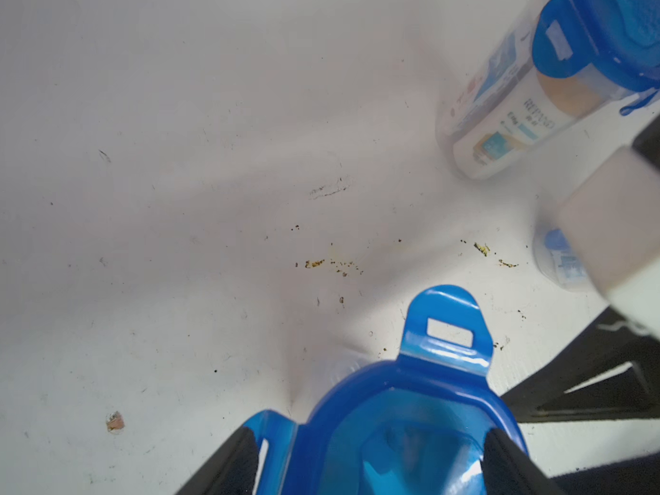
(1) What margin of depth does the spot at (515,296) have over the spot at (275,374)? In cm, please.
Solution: 4.0
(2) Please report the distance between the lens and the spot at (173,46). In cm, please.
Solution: 25.8
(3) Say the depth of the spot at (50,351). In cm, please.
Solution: 21.4
